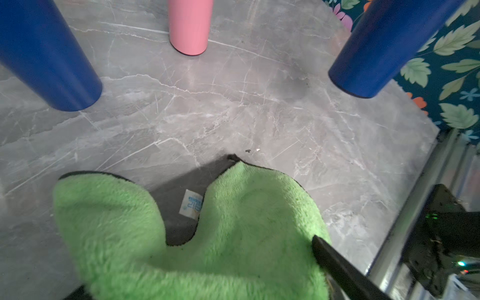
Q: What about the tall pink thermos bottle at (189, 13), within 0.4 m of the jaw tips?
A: yep
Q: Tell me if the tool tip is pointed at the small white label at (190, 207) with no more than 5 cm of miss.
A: nope
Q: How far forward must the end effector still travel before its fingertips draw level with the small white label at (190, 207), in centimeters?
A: 9.6 cm
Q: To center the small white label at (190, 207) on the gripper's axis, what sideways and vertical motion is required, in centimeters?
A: left by 5.2 cm, down by 6.7 cm
